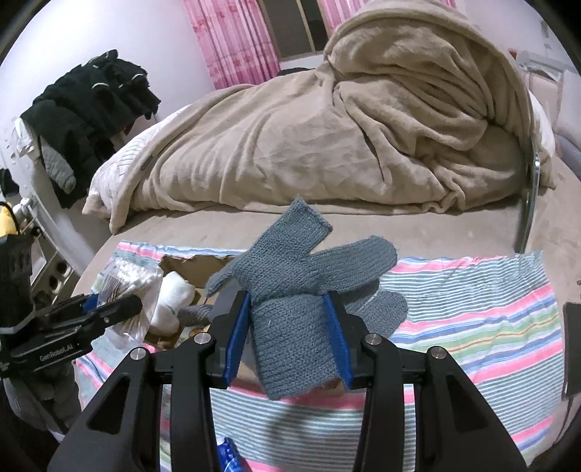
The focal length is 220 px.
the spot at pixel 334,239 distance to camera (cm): 36
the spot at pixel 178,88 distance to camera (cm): 188
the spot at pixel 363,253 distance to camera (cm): 13
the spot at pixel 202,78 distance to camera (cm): 218
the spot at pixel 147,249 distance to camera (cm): 39
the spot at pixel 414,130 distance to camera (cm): 28
